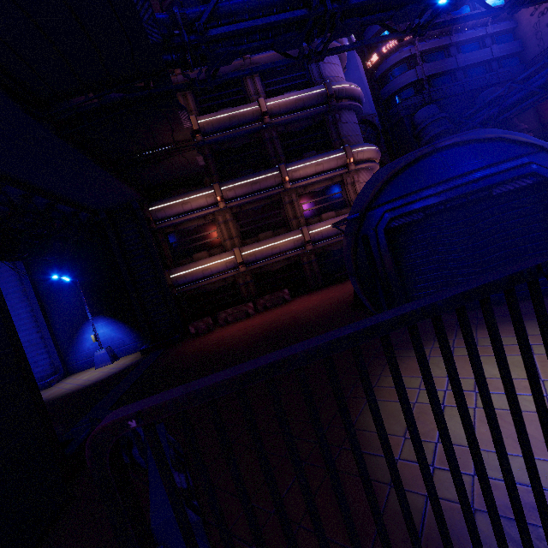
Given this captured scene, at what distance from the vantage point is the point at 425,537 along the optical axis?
9.33 feet

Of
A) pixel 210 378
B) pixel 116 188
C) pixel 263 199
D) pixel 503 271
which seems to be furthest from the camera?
pixel 263 199

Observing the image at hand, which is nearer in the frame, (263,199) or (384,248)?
(384,248)

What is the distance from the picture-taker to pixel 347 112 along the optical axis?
21.2 meters

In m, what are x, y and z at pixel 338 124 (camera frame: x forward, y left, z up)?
(20.61, -4.86, 11.24)

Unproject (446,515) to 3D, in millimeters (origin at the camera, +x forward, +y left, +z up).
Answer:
(2979, -1876, -2629)

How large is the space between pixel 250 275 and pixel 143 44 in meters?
14.1

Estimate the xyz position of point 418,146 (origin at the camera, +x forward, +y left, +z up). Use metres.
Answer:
(27.92, -14.70, 12.96)

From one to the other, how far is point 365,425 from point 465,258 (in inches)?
237

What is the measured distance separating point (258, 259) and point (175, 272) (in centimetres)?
569

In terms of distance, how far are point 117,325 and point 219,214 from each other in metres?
10.2

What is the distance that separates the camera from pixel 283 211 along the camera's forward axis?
20.6 m

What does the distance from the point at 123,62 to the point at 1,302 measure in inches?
291

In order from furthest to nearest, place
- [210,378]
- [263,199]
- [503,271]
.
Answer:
[263,199] → [503,271] → [210,378]

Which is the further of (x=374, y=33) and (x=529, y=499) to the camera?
(x=374, y=33)

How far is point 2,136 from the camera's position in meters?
8.54

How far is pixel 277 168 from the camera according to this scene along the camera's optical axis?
1939 centimetres

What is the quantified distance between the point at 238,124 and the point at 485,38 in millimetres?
37823

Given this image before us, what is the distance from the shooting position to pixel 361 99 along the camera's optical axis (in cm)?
2169

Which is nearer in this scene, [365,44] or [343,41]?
[365,44]

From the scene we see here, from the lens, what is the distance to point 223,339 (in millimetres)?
14242

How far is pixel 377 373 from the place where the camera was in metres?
6.26

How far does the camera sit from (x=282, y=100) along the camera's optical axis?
63.2 feet
